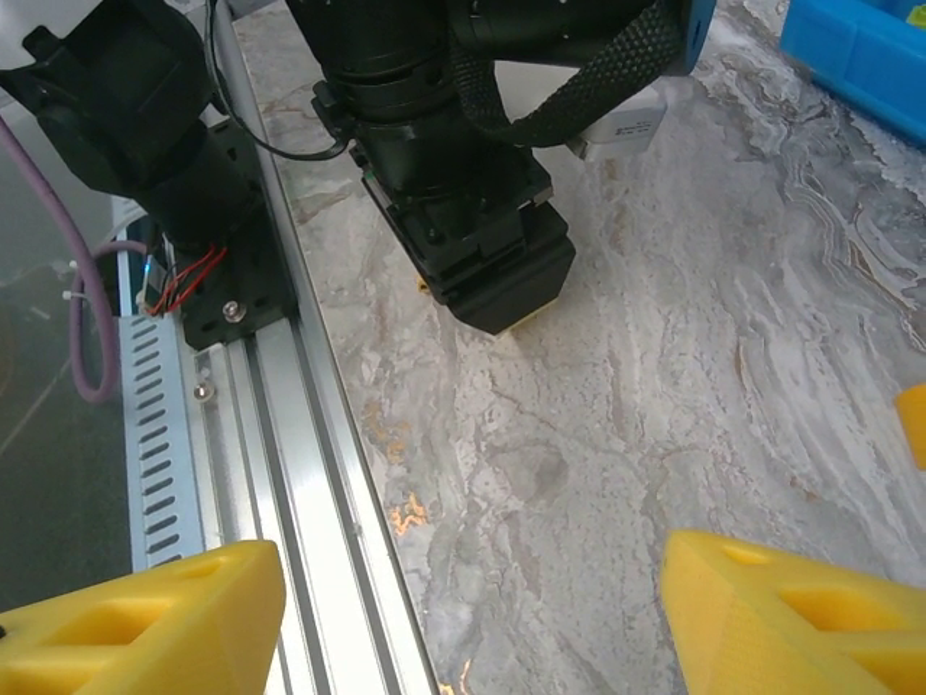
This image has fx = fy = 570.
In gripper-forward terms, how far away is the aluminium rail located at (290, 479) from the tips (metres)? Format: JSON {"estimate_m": 0.161}
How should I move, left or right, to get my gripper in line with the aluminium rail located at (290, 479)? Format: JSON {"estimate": "left"}
